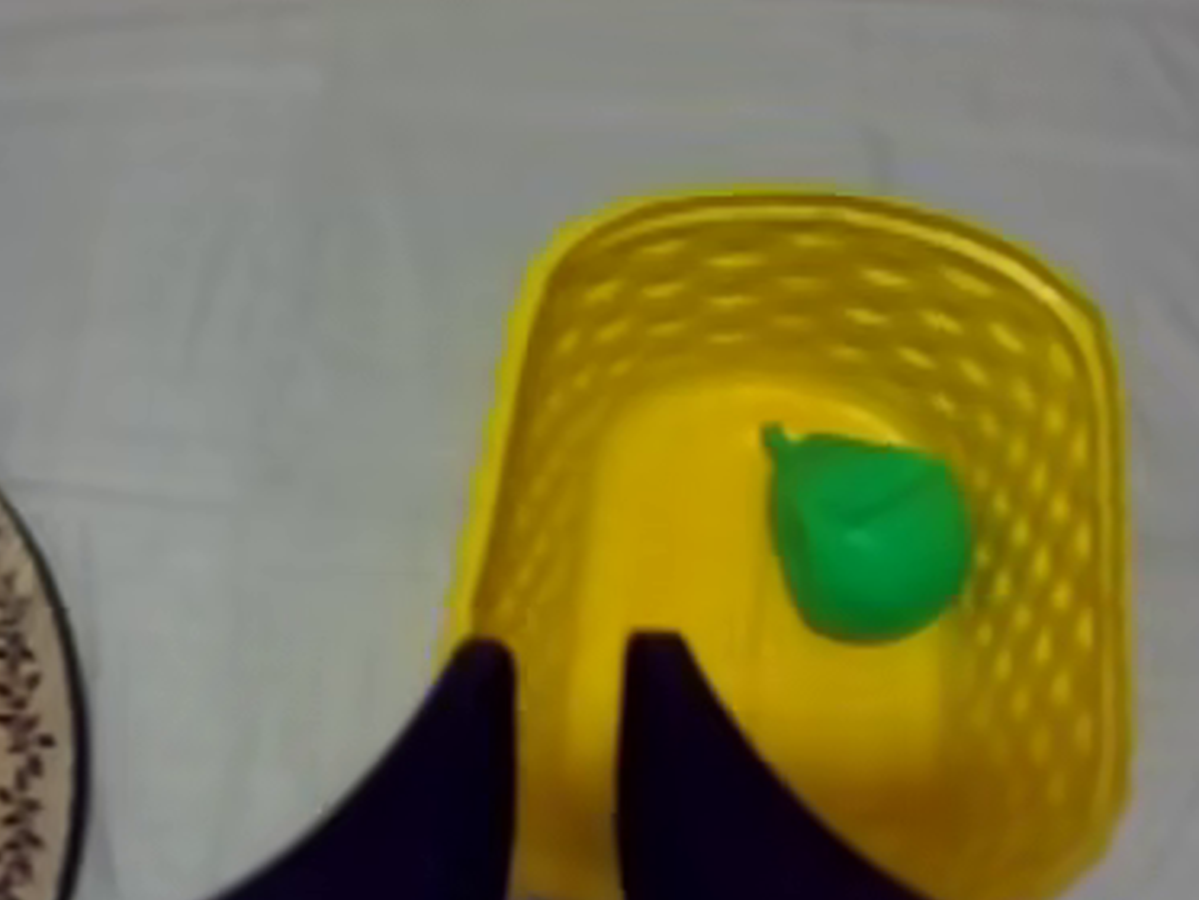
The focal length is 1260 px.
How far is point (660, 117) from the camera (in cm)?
50.7
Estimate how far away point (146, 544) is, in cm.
42.7
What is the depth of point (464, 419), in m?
0.45
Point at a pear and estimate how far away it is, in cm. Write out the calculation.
Location: (866, 528)
Opposite edges: (864, 441), (878, 640)
Size in the image = sqrt((878 - 864)**2 + (640 - 441)**2) = 199 px
True size ~ 6.3 cm
Distance from the camera = focal length * true size / size in the image = 1260 * 6.3 / 199 = 39.9 cm
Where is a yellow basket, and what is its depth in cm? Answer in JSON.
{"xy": [785, 220], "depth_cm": 37.1}
